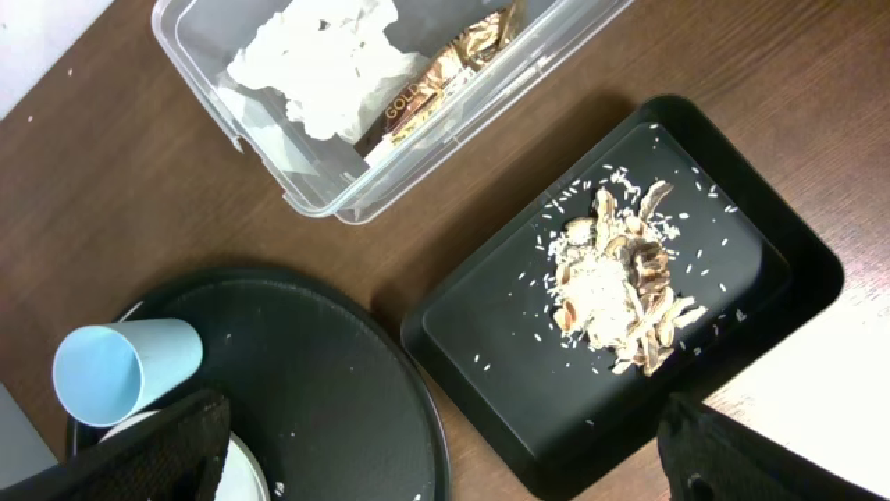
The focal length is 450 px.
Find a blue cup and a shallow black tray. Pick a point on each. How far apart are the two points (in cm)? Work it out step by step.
Blue cup: pixel (125, 376), depth ≈ 37.1 cm
Shallow black tray: pixel (563, 416), depth ≈ 36.8 cm
Gap across the image ≈ 36.3 cm
Depth gap = 37.1 − 36.8 = 0.3 cm
Straight-line distance = √(gap across the image² + depth gap²) = √(36.3² + 0.3²) = 36.3 cm
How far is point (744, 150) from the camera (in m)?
0.343
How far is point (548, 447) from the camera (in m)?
0.371
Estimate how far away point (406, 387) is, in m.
0.384
